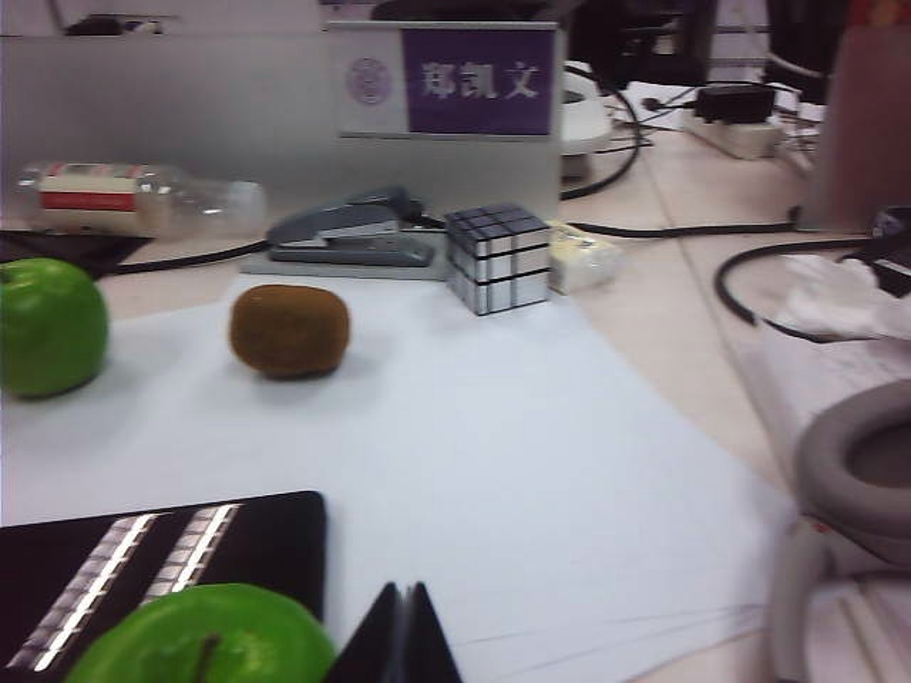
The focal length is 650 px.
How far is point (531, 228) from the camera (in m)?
0.439
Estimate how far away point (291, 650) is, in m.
0.179
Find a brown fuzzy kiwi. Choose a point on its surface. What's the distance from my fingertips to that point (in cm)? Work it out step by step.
Where the fingertips would meet: pixel (403, 591), depth ≈ 9.6 cm
Brown fuzzy kiwi: pixel (288, 332), depth ≈ 36.7 cm
Forward = object depth - fingertip depth = 36.7 - 9.6 = 27.1 cm
Right of the fingertips ≈ -9.1 cm
Down from the fingertips ≈ -4.1 cm
Straight-line distance = √(forward² + right² + down²) = √(27.1² + (-9.1)² + (-4.1)²) = 28.9 cm
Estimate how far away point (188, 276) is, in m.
0.521
